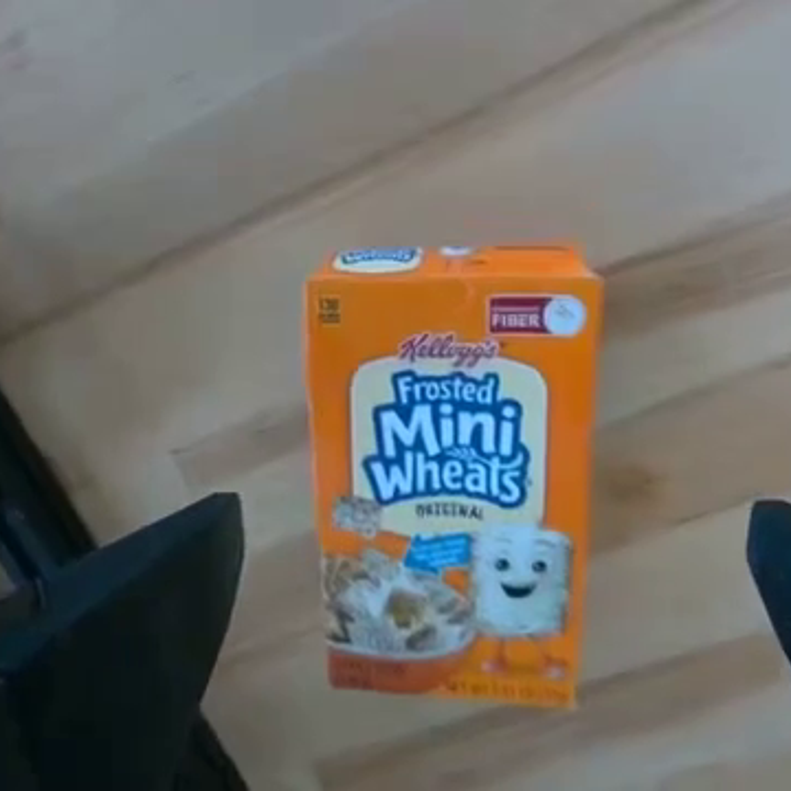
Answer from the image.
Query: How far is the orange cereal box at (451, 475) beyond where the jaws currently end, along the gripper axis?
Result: around 6.7 centimetres
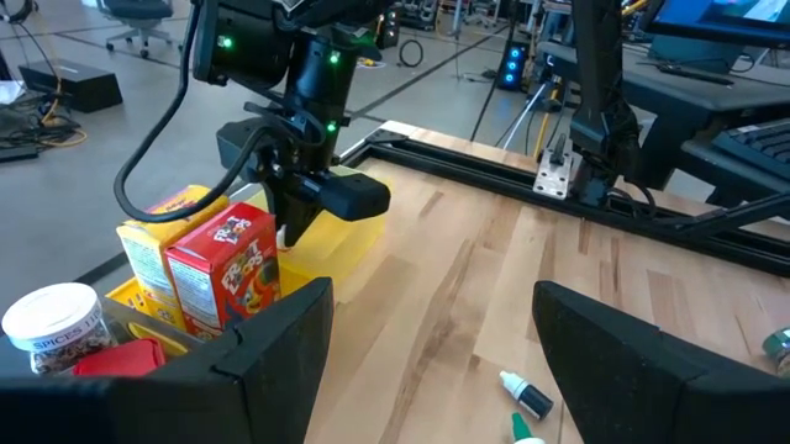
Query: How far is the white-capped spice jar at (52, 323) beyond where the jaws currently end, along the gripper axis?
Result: around 9.7 centimetres
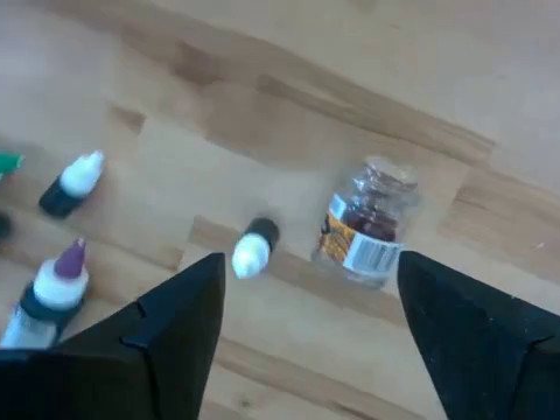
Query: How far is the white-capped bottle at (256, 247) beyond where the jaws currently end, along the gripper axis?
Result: around 7.2 centimetres
